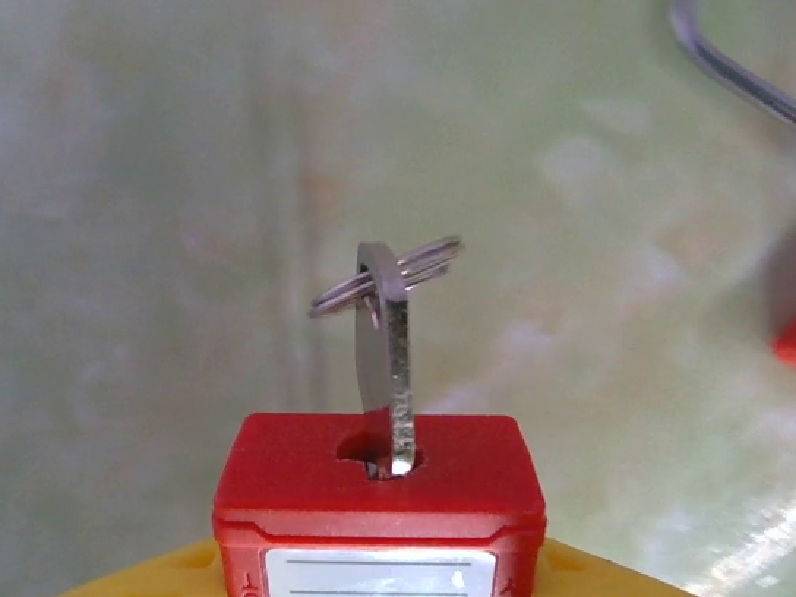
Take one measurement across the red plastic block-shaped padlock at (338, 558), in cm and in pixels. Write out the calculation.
True size ~ 3.6 cm
Endpoints: (223, 558), (536, 558)
Size in the image = 536 - 223 = 313 px
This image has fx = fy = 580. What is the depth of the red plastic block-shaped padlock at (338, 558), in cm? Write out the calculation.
Depth = focal length * true size / size in the image = 580 * 3.6 / 313 = 6.7 cm
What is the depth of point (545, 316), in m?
0.123
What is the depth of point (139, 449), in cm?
14.9
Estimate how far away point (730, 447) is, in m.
0.116
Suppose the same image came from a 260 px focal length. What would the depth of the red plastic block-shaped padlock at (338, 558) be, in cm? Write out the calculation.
Depth = focal length * true size / size in the image = 260 * 3.6 / 313 = 3.0 cm
